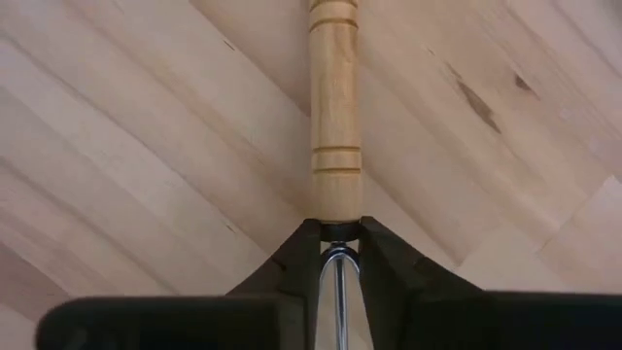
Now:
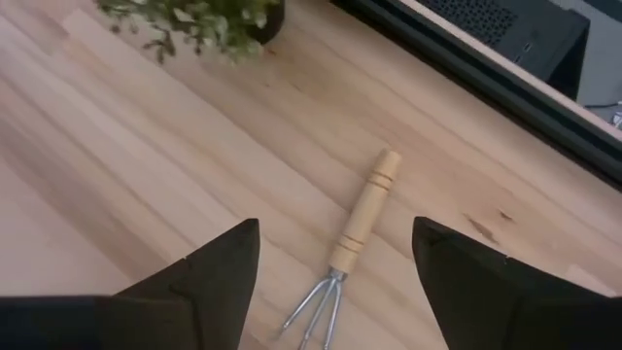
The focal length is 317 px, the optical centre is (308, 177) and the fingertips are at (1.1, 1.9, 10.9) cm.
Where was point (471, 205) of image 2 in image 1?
[470, 58]
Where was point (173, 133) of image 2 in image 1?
out of view
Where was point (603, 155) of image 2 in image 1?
out of view
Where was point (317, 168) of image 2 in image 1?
out of view
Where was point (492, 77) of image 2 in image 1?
out of view
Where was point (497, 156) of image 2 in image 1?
out of view
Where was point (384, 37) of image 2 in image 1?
out of view
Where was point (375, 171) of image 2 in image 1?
out of view
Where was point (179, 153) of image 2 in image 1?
out of view
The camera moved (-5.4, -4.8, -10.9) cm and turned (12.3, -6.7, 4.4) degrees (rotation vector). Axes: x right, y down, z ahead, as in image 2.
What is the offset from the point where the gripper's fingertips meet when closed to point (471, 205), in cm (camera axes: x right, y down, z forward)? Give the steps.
In image 1: (470, 58)
Lens distortion: small
Without the rotation = (470, 58) rotated by (-12.3, 6.7, -4.4) degrees = (501, 112)
Parallax in y = 112 − 205 = -93 px
Pixels from centre = 112 − 177 = -65 px
Depth = (focal length × move down − pixels from centre × move ahead) ÷ parallax = (317 × (-4.8) − (-65) × (-10.9)) ÷ (-93) = (-1521.6 − 708.5) ÷ (-93) = -2230.1 ÷ (-93) = 24.0 cm
Right of the camera ≈ 12.5 cm
Down from the camera ≈ 2.1 cm
From the fingertips = (right, down, depth) − fingertips = (12.5, 2.1, 24.0) − (1.1, 1.9, 10.9) = (11.4, 0.2, 13.1) cm
Would closing now pinch that exact spot? no
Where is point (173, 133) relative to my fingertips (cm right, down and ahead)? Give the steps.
In image 1: out of view, so can't triangulate
Estimated depth ≈ 25.8 cm
Right of the camera = (x − centre x) × depth ÷ focal length = (173 − 308) × 25.8 ÷ 317 = -11.0 cm
Down from the camera = (y − centre y) × depth ÷ focal length = (133 − 177) × 25.8 ÷ 317 = -3.6 cm
From the fingertips = (right, down, depth) − fingertips = (-11.0, -3.6, 25.8) − (1.1, 1.9, 10.9) = (-12.1, -5.5, 14.9) cm
Would closing now pinch that exact spot? no
